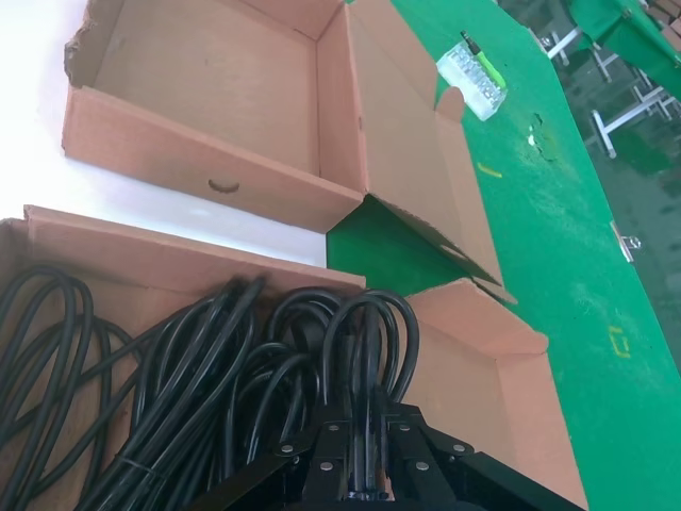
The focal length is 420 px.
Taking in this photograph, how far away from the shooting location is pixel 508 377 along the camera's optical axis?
352 millimetres

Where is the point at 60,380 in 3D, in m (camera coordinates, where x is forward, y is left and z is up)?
(0.176, 0.121, -0.053)

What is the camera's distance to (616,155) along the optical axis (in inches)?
116.37

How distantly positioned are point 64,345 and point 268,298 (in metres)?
0.100

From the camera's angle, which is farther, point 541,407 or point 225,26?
point 225,26

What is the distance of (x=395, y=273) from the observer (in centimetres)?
34.0

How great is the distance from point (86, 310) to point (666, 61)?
3036 millimetres

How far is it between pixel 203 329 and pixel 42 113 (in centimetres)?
17.0

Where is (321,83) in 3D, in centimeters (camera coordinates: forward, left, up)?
(38.4, 1.9, 16.0)

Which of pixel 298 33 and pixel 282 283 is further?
pixel 298 33

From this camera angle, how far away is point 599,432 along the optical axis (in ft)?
1.300

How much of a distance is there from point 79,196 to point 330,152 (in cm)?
17.9

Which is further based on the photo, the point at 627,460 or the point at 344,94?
the point at 627,460

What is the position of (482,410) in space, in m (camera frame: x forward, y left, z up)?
(0.327, -0.110, -0.121)

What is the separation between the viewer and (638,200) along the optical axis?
9.220 feet

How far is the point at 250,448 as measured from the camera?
187mm

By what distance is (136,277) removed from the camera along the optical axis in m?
0.211

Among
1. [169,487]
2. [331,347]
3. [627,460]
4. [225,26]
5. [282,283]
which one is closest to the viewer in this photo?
[169,487]

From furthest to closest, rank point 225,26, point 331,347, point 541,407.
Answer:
point 225,26
point 541,407
point 331,347

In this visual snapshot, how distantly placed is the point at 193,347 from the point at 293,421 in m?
0.056

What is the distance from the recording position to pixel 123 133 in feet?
0.723

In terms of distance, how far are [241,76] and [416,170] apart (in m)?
0.170

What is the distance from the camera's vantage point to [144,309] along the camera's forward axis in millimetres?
219
